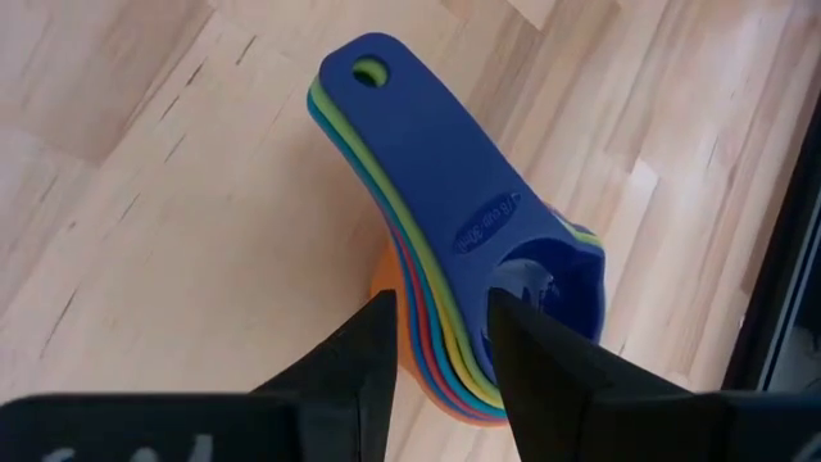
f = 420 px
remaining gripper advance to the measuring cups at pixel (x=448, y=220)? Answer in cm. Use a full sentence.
Projected onto the approach axis, the distance from the fingertips to the measuring cups at pixel (x=448, y=220) comes to 1.9 centimeters.
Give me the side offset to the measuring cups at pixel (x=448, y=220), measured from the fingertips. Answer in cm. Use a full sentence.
Taken left-right from the claw, the measuring cups at pixel (x=448, y=220) are located 0.2 centimeters right.
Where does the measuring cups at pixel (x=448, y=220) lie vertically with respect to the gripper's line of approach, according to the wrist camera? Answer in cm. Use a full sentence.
In the gripper's frame, the measuring cups at pixel (x=448, y=220) sits relative to its pointing line, up or down, at 1.6 centimeters up.
